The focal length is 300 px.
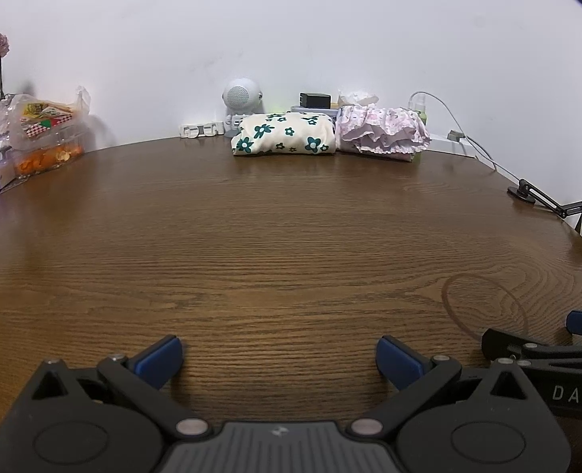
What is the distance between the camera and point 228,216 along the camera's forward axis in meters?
0.292

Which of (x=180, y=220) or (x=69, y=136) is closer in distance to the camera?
(x=180, y=220)

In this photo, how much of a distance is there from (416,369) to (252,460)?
3.09 inches

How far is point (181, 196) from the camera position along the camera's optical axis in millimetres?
336

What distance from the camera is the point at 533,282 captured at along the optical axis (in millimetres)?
213

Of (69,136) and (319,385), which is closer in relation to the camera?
(319,385)

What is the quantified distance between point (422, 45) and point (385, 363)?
75.3 cm

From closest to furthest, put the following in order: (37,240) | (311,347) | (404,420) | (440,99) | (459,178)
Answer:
(404,420) < (311,347) < (37,240) < (459,178) < (440,99)

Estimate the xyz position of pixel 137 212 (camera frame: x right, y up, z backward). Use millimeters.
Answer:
(-172, 31, -303)

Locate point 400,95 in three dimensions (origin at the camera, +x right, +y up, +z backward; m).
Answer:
(0.268, 0.354, -0.642)

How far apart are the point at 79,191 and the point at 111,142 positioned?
0.366 m

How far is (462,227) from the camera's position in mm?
292

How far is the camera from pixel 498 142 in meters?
0.685

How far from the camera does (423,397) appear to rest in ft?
0.217

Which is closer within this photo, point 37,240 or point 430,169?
point 37,240

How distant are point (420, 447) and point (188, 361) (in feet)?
0.432

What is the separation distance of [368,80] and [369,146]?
0.888ft

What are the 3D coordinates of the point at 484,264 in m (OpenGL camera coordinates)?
(0.180, -0.021, -0.234)

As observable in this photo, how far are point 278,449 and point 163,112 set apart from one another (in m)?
0.758

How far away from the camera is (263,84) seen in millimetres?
630

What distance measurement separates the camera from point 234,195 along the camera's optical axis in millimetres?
336

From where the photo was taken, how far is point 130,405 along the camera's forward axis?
2.47 inches

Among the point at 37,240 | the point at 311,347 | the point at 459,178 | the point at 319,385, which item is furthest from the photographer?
the point at 459,178
